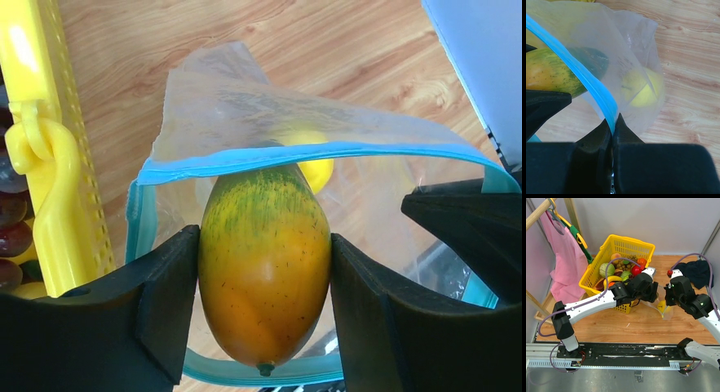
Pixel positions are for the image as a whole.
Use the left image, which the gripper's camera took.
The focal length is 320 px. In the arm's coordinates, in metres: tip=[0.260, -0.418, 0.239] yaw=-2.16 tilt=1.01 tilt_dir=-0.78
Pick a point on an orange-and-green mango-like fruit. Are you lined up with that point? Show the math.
Orange-and-green mango-like fruit: at (262, 261)
Where the gripper would land if lowered straight down: (264, 238)
Gap right in the picture ≈ -0.011 m
Gap up in the picture ≈ -0.007 m
Picture right, in the arm's axes = (cos(yaw), sin(yaw)) = (cos(-2.16), sin(-2.16)) = (-0.556, -0.831)
Picture up, in the arm's axes = (-sin(yaw), cos(yaw)) = (0.831, -0.556)
Move = gap right × picture right + gap up × picture up = -0.011 × (-0.556, -0.831) + (-0.007) × (0.831, -0.556) = (0.000, 0.013) m
New position = tip + move = (0.260, -0.418) + (0.000, 0.013) = (0.260, -0.405) m
Length of the move = √(0.000² + 0.013²) = 0.013 m
Lined up (within 0.02 m)? 0.013 < 0.02, so yes
